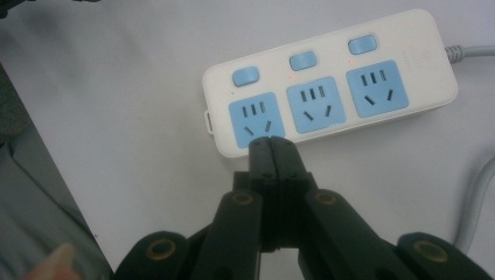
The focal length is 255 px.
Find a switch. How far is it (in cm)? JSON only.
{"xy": [245, 75], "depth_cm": 18.0}
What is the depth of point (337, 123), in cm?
17.1
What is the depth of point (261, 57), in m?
0.182
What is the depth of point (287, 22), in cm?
21.2
